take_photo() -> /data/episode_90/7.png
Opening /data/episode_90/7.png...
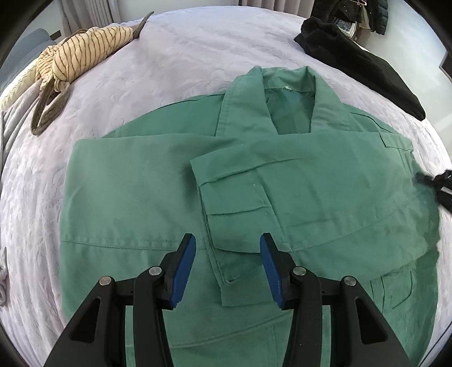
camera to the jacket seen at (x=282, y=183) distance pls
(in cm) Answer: That's 14.0 centimetres.
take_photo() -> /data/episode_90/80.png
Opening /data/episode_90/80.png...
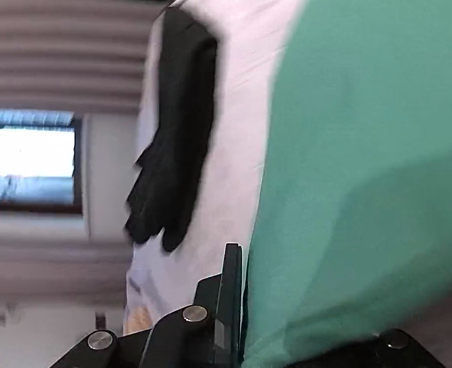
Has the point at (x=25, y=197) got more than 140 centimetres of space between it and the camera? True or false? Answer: true
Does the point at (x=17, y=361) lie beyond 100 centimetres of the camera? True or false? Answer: true
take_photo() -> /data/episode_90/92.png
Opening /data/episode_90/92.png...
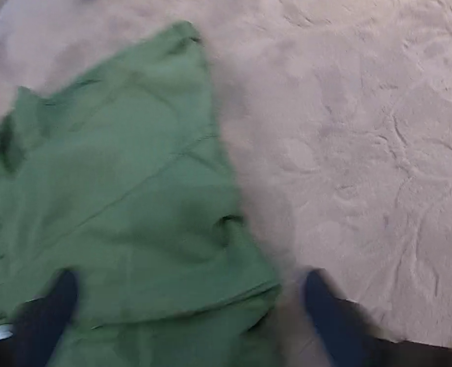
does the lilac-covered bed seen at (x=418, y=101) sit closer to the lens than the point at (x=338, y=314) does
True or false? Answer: false
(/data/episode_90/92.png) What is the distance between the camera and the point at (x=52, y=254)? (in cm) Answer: Roughly 22.8 centimetres from the viewpoint.
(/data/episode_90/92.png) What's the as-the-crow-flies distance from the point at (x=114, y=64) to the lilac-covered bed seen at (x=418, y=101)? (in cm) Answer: My estimate is 24.7 centimetres.
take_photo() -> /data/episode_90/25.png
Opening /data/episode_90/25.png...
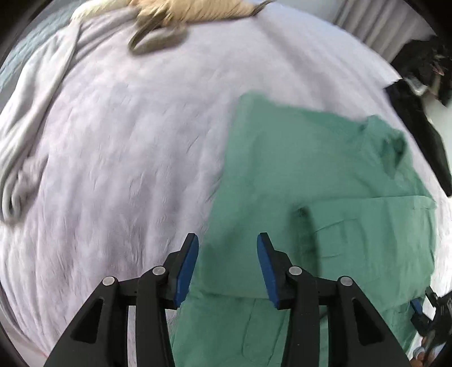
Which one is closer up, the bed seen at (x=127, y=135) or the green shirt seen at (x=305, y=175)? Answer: Closer: the green shirt
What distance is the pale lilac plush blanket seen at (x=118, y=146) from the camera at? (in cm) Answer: About 19.8 centimetres.
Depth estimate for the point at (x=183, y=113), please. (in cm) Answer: Around 22.1 centimetres.
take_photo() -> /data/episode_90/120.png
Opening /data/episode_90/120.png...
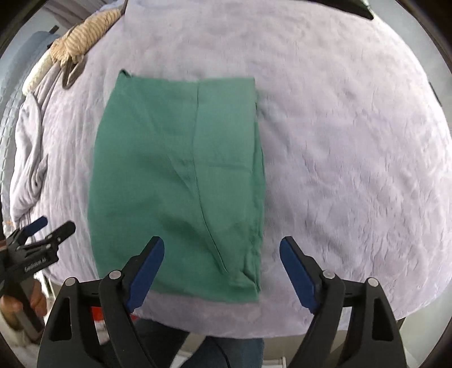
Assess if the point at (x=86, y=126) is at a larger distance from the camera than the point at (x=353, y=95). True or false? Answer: true
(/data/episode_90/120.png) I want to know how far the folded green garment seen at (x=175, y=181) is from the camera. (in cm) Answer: It's about 18.1 centimetres away.
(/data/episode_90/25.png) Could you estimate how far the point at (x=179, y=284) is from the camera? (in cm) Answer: 6.5 centimetres or so.
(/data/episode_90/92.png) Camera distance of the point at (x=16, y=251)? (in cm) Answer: 26.3 centimetres from the camera.
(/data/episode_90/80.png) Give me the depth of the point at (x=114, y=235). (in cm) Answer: About 211.3 centimetres from the camera.
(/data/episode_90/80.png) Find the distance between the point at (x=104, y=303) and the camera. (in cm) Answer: I'd estimate 229.5 centimetres.
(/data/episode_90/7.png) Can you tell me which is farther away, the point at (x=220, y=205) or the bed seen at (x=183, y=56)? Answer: The bed seen at (x=183, y=56) is the more distant one.
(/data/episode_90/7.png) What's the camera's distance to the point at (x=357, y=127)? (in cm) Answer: It's 17.2 centimetres away.
